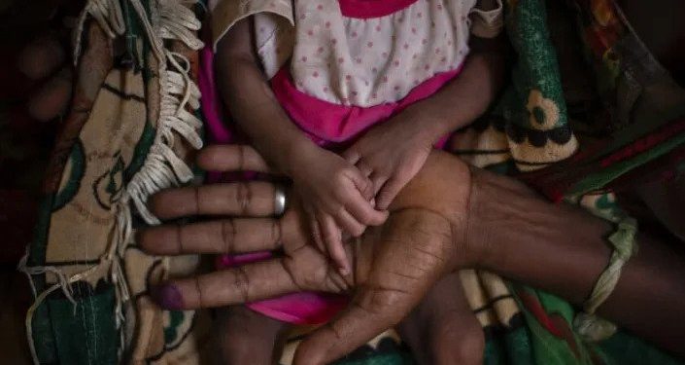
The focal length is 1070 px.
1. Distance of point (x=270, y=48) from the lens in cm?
58.4cm.
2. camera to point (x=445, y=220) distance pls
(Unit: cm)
55.0cm.
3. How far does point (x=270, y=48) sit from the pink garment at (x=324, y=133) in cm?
5.6cm.
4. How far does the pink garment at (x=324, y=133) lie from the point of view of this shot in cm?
57.9cm.
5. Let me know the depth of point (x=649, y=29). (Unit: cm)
56.5cm.
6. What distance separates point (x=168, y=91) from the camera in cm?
57.1cm.
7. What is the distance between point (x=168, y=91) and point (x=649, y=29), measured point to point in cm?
25.8cm.
